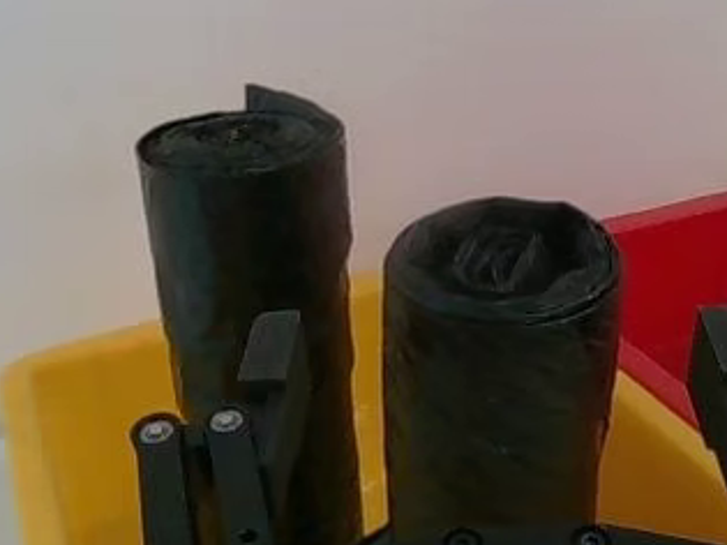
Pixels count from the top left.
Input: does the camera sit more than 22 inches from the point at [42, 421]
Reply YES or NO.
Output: NO
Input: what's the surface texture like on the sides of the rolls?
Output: slightly wrinkled plastic
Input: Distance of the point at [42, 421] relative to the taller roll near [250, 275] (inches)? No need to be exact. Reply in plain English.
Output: About 5 inches.
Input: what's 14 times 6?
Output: 84
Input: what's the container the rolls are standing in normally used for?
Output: storing or sorting items
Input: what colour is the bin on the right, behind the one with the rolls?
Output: It's red.
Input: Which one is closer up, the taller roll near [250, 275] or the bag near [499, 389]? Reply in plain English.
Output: The bag is closer to the camera.
